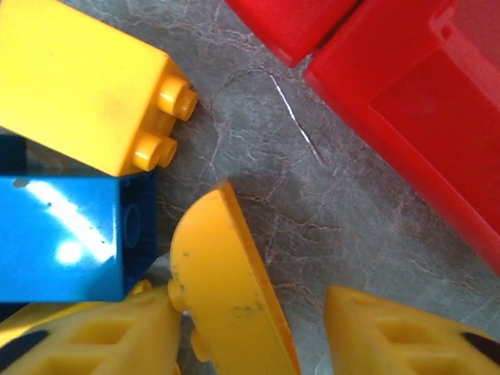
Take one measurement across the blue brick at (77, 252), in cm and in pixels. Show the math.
Real span ≈ 3.2 cm
Edge pixels: (77, 177), (78, 301)
Span in the image = √((78 − 77)² + (301 − 177)²) = 124 px
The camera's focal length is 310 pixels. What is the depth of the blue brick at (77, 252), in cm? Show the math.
Depth = focal length × real span ÷ span in the image = 310 × 3.2 ÷ 124 = 8.0 cm
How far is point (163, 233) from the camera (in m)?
0.107
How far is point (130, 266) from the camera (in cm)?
8.9
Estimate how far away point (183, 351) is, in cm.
11.2
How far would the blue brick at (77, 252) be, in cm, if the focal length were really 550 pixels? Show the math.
Depth = focal length × real span ÷ span in the image = 550 × 3.2 ÷ 124 = 14.2 cm
